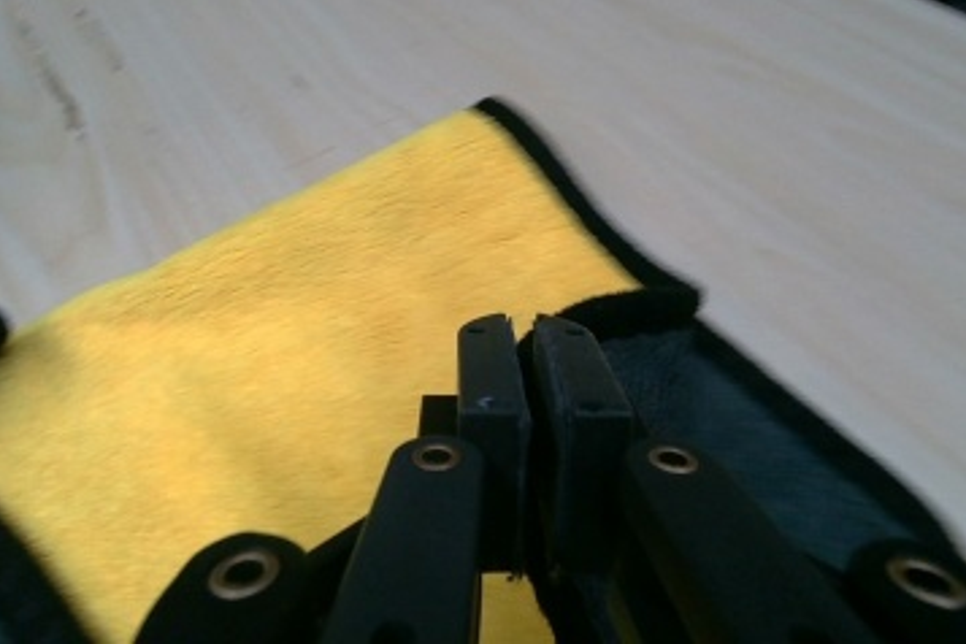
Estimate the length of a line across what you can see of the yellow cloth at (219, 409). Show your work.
True span ≈ 16.0 cm
Edge pixels: (5, 518), (579, 227)
Apparent span = sqrt((579 - 5)^2 + (518 - 227)^2) = 644 px
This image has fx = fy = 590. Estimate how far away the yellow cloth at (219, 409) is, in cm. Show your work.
Distance = focal length * true span / apparent span = 590 * 16.0 / 644 = 14.7 cm
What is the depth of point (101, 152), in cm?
21.3
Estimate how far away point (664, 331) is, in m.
0.154
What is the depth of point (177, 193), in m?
0.201
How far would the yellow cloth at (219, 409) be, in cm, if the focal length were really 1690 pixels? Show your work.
Distance = focal length * true span / apparent span = 1690 * 16.0 / 644 = 42.0 cm
